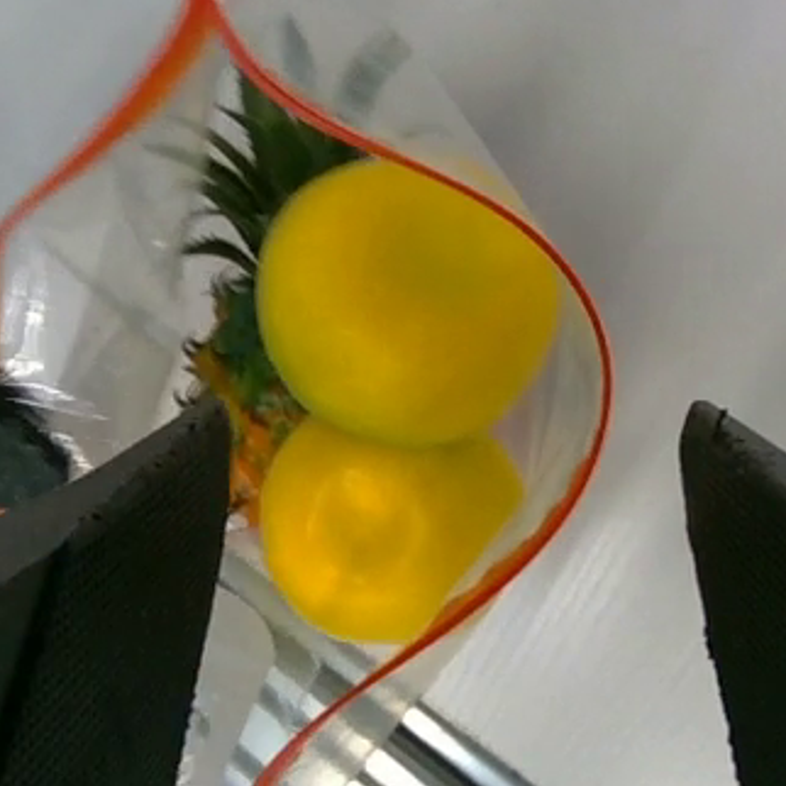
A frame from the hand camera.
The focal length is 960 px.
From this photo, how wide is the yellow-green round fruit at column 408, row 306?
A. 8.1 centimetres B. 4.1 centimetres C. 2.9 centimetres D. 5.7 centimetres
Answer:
A.
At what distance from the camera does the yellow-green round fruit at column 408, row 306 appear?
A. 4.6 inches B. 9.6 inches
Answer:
B.
